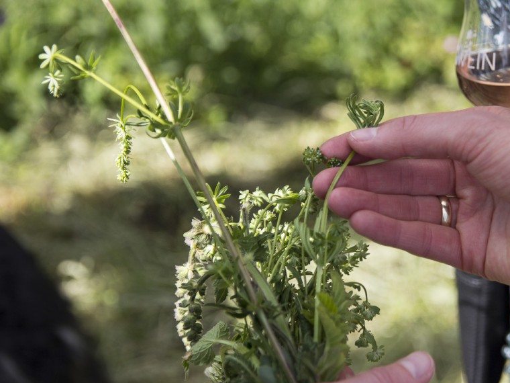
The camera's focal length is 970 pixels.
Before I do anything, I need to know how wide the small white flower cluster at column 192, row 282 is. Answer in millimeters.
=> Around 17 millimeters across.
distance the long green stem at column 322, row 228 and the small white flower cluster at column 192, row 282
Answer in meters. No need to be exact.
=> About 0.09 meters, straight-line.
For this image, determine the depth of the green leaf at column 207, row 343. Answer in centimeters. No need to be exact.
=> The camera is 59 centimeters from the green leaf at column 207, row 343.
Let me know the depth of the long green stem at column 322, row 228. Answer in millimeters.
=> The camera is 628 millimeters from the long green stem at column 322, row 228.
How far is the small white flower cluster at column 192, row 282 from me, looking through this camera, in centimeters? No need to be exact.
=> The depth is 59 centimeters.
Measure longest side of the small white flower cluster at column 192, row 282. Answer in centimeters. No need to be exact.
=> 8 centimeters.
